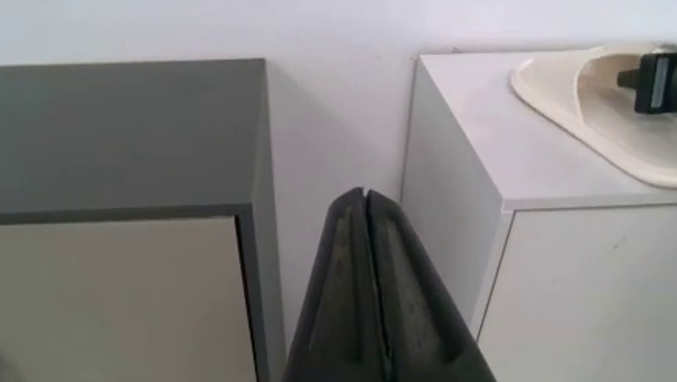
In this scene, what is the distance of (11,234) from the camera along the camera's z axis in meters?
0.345

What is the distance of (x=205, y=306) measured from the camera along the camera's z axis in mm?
392

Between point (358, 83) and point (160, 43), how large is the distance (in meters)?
0.232

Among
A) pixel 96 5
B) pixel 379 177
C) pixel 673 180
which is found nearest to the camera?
pixel 673 180

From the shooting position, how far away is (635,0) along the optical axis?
625 millimetres

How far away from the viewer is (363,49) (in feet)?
2.002

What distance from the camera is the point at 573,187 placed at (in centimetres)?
38.0

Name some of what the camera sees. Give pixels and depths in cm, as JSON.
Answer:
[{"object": "slippers", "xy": [615, 113], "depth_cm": 45.1}]

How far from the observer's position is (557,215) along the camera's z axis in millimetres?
376

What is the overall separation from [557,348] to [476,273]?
0.431 feet

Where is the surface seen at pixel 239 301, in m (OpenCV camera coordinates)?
(-0.077, 0.086, 0.389)

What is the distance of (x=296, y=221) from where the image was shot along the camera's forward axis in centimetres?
74.4

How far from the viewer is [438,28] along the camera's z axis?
23.94 inches

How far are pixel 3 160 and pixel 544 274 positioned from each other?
43.8 cm

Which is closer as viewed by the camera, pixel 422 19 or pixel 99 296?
pixel 99 296

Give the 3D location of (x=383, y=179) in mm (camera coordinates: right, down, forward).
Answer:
(62, -15, 720)

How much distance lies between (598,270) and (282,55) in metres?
0.398

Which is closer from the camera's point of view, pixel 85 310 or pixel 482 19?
pixel 85 310
